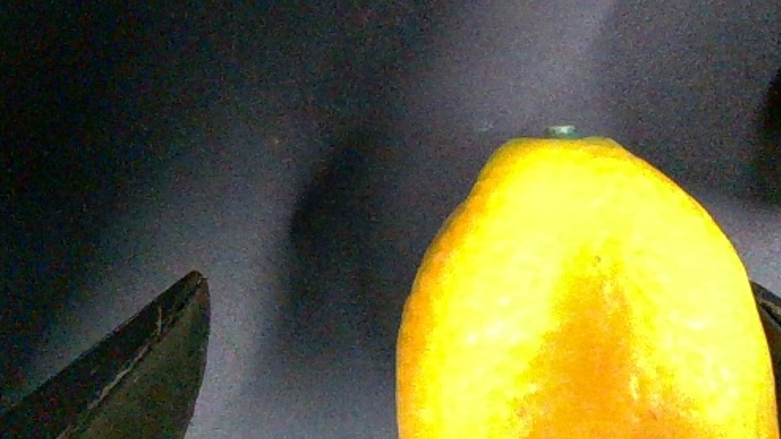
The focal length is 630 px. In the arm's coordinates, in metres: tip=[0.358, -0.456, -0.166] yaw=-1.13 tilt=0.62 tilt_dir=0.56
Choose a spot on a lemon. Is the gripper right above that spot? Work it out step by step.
Lemon: pixel (590, 343)
Going straight down, the gripper lands at: (465, 300)
Gap right in the picture: about 0.016 m
Gap up in the picture: about -0.002 m
Picture right, in the arm's axes = (cos(yaw), sin(yaw)) = (cos(-1.13), sin(-1.13)) = (0.427, -0.904)
Picture up, in the arm's axes = (-sin(yaw), cos(yaw)) = (0.904, 0.427)
Move = gap right * picture right + gap up * picture up = 0.016 * (0.427, -0.904) + (-0.002) * (0.904, 0.427) = (0.005, -0.015) m
Goal = tip + move = (0.358, -0.456) + (0.005, -0.015) = (0.363, -0.471) m
Distance to move = sqrt(0.005^2 + (-0.015)^2) = 0.016 m
Lined up (within 0.02 m)? 0.016 < 0.02, so yes
